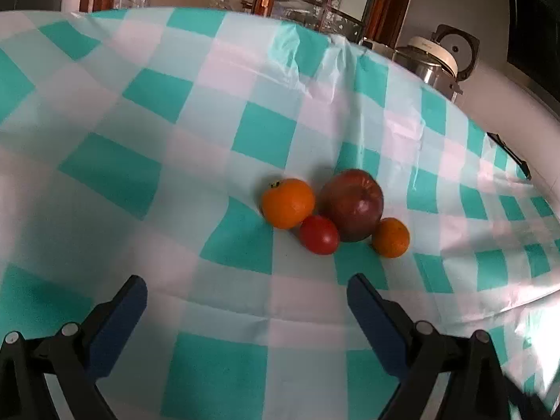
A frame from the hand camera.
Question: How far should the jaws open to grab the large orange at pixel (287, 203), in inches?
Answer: 1.9 in

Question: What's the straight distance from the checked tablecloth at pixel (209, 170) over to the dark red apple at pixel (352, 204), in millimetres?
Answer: 124 mm

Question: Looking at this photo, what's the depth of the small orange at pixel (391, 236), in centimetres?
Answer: 20.1 cm

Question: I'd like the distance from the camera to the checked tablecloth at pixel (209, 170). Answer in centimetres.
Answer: 20.2 cm

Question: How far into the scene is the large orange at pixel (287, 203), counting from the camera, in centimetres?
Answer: 19.5 cm

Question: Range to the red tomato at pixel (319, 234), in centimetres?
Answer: 19.1 cm

